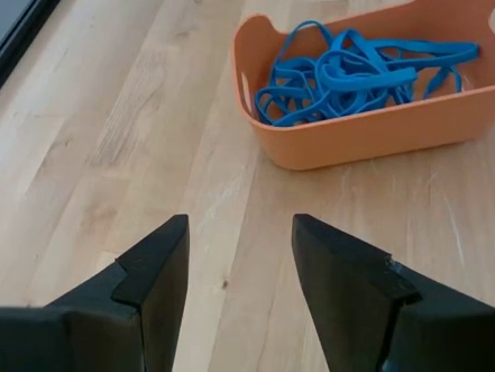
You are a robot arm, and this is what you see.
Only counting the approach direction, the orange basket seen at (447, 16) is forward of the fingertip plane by 156 millimeters.
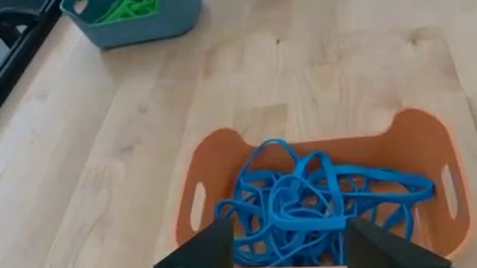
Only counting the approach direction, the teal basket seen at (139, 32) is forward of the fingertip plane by 380 millimeters.
